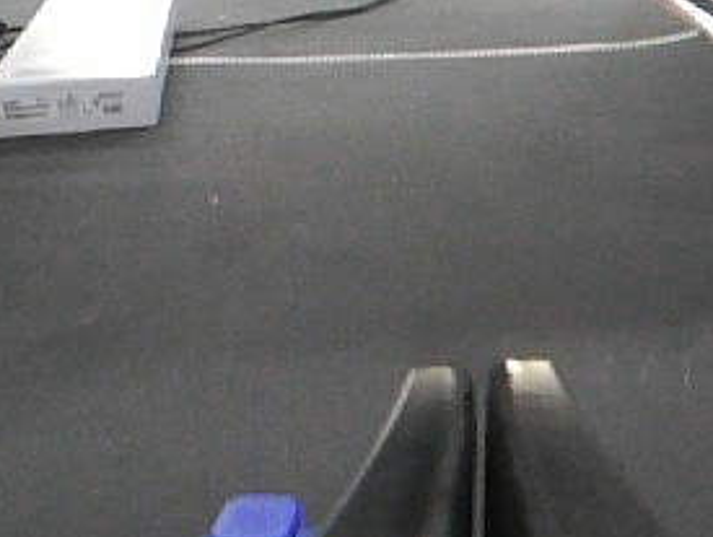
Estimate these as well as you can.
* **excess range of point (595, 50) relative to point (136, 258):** 49.0 cm
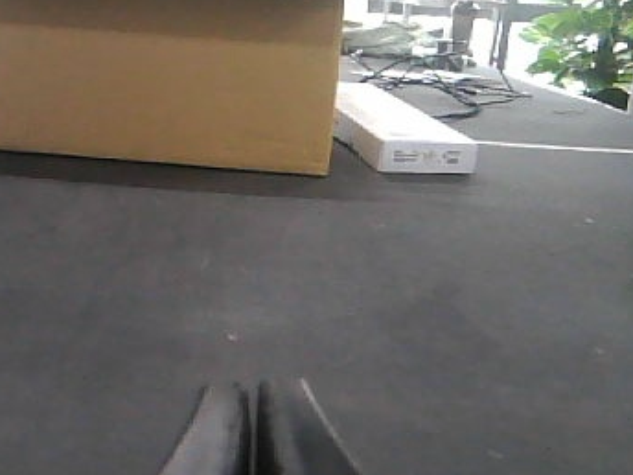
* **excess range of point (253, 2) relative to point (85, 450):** 58.3 cm
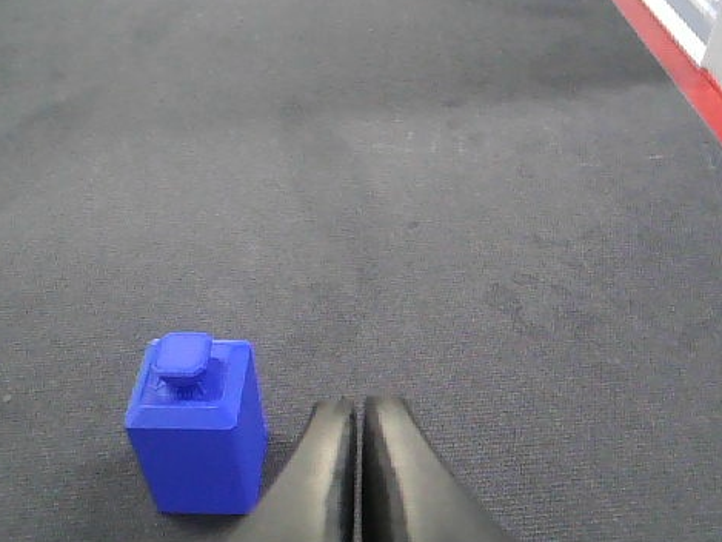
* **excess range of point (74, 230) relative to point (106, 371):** 8.4 cm
